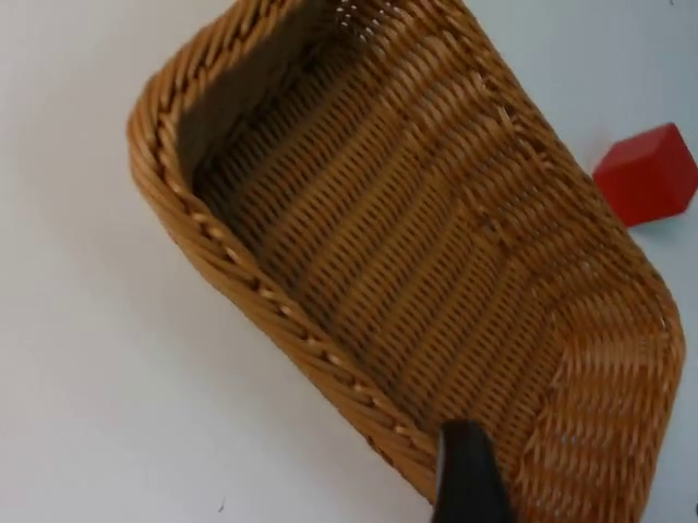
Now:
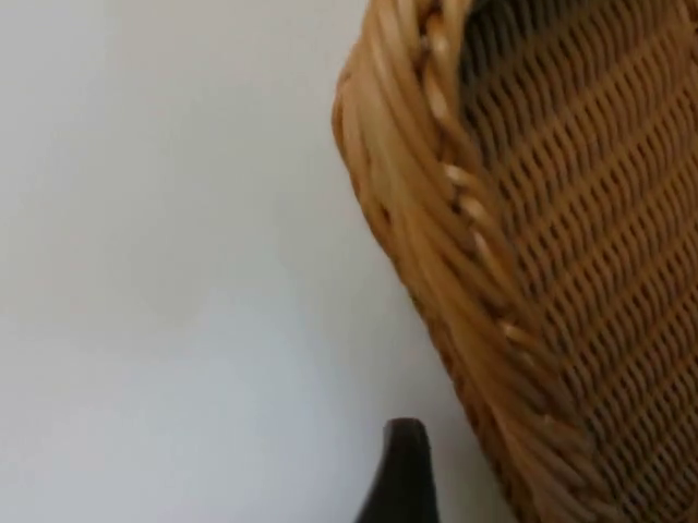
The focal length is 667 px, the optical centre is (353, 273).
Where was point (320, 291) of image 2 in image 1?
[187, 334]
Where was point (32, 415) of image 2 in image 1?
[16, 442]
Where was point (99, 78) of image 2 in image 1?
[13, 241]
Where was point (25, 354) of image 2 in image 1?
[4, 405]
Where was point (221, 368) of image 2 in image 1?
[132, 395]
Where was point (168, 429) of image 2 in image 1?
[106, 439]
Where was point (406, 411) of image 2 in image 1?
[276, 402]
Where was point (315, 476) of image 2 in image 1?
[221, 457]
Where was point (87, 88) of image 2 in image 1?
[7, 248]
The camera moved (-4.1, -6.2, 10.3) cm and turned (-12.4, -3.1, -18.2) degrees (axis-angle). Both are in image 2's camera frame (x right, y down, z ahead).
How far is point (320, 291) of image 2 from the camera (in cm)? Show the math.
Match in image 1: (187, 334)
Lens distortion: small
Without the rotation = (187, 334) rotated by (12.4, 3.1, 18.2) degrees = (235, 142)
Disparity in y = 142 - 291 = -149 px
Pixels from centre = 142 - 273 = -131 px
Depth = (focal length * move down - pixels from centre * move ahead) / disparity = (667 * (-6.2) - (-131) * 10.3) / (-149) = (-4135.4 - (-1349.3)) / (-149) = -2786.1 / (-149) = 18.7 cm
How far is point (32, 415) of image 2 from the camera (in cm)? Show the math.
Match in image 1: (16, 442)
Lens distortion: small
Without the rotation = (16, 442) rotated by (12.4, 3.1, 18.2) degrees = (52, 192)
Disparity in y = 192 - 415 = -223 px
Pixels from centre = 192 - 273 = -81 px
Depth = (focal length * move down - pixels from centre * move ahead) / disparity = (667 * (-6.2) - (-81) * 10.3) / (-223) = (-4135.4 - (-834.3)) / (-223) = -3301.1 / (-223) = 14.8 cm
